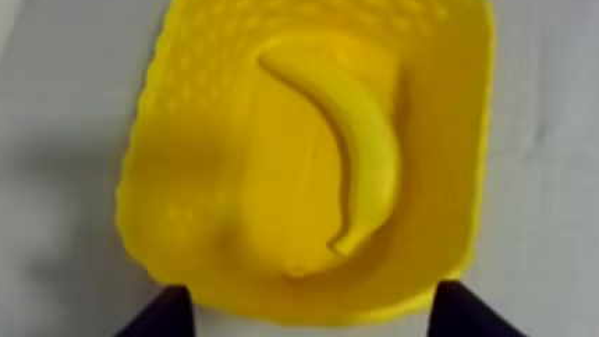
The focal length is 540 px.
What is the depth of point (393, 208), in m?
0.390
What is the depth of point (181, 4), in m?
0.307
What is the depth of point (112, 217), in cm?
40.5
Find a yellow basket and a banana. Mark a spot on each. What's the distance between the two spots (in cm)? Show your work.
Yellow basket: pixel (149, 145), depth ≈ 30.9 cm
Banana: pixel (358, 159), depth ≈ 39.4 cm
Difference in the image plane ≈ 13.1 cm
Depth difference = 39.4 - 30.9 = 8.5 cm
Straight-line distance = √(difference in the image plane² + depth difference²) = √(13.1² + 8.5²) = 15.6 cm
